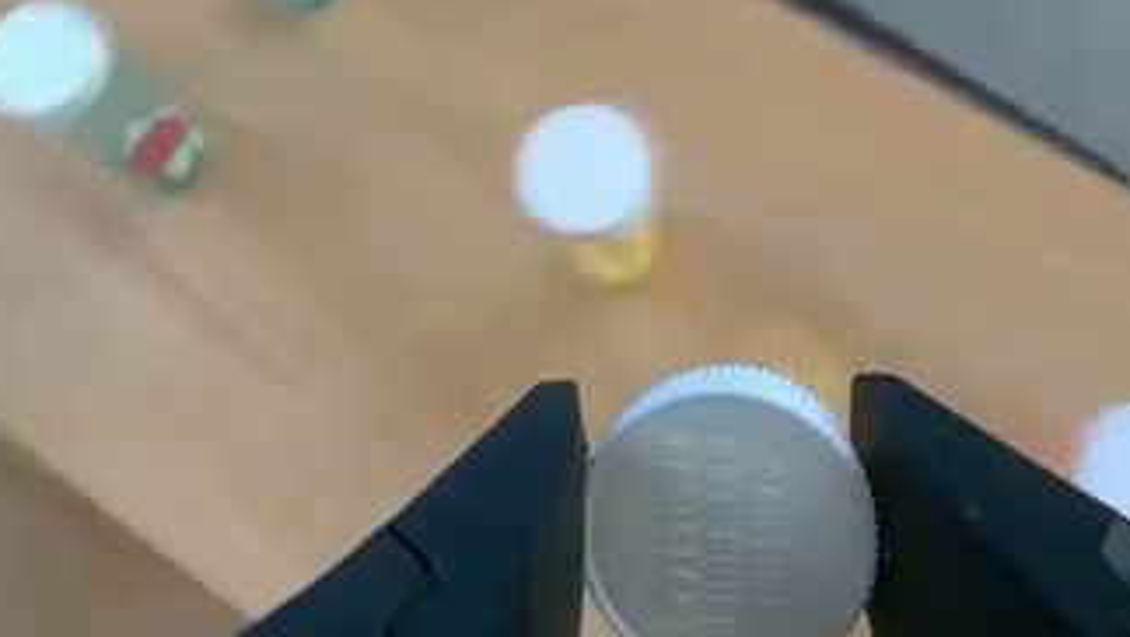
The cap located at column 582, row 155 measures 1 in across.
